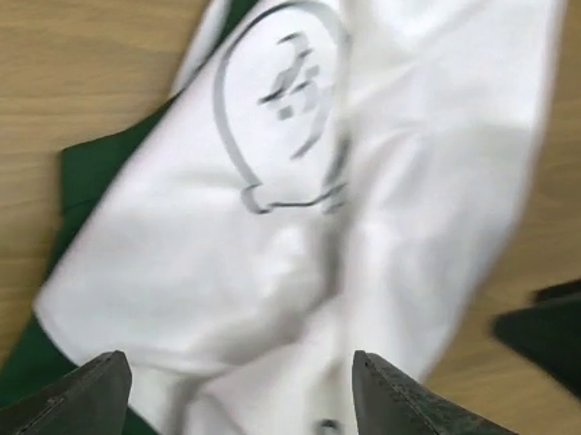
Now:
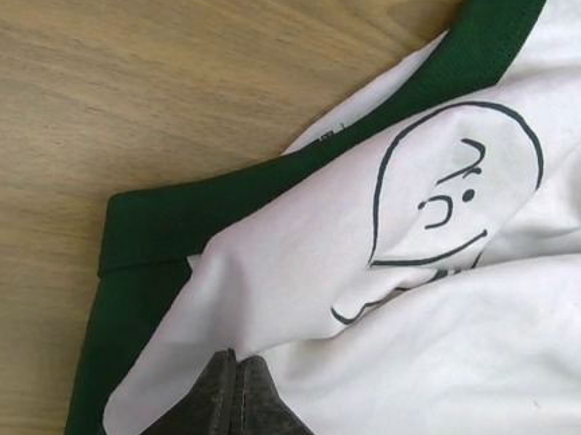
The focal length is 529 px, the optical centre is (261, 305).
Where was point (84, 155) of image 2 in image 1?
out of view
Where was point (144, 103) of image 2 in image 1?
out of view
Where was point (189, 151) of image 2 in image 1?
out of view
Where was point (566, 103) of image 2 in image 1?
out of view
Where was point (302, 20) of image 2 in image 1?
out of view
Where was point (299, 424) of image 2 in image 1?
on the gripper
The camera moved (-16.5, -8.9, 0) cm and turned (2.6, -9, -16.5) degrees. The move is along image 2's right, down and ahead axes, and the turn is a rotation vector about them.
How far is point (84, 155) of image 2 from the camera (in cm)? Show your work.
Match in image 1: out of view, so can't triangulate
Estimated depth ~ 17.8 cm
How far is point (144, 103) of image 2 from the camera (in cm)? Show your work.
Match in image 1: out of view, so can't triangulate
Estimated depth ~ 18.0 cm
